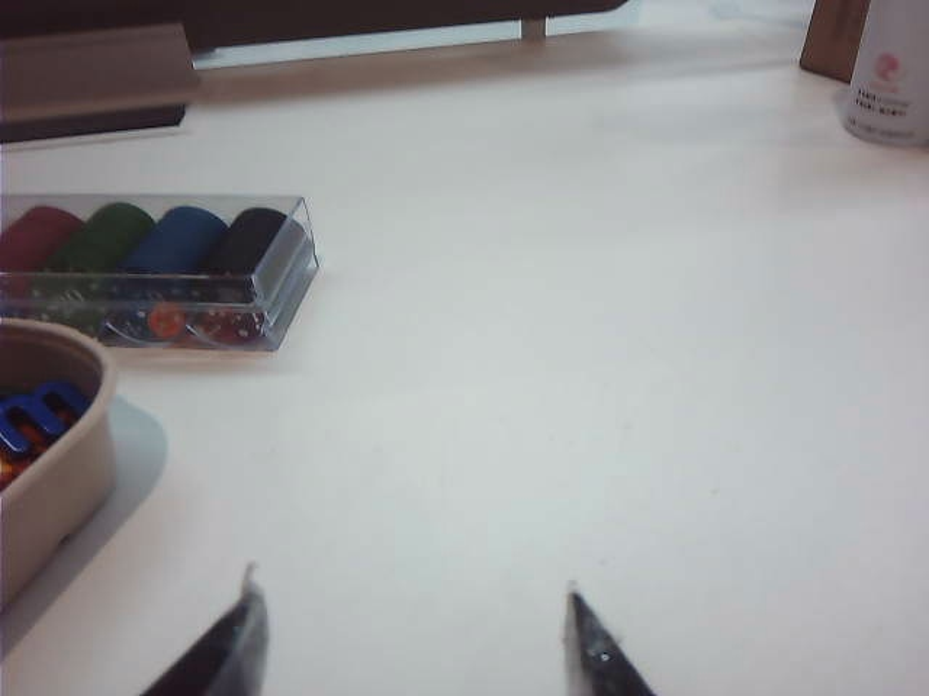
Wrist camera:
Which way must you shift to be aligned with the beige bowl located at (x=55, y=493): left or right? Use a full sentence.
Relative to the gripper, the beige bowl located at (x=55, y=493) is on the left.
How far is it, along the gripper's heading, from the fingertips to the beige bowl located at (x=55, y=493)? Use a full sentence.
Moving straight along its axis, the tool tip reaches the level of the beige bowl located at (x=55, y=493) after 3.7 in.
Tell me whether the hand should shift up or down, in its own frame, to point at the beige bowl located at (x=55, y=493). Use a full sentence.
For pointing at the beige bowl located at (x=55, y=493), the required vertical shift in the gripper's frame is down.
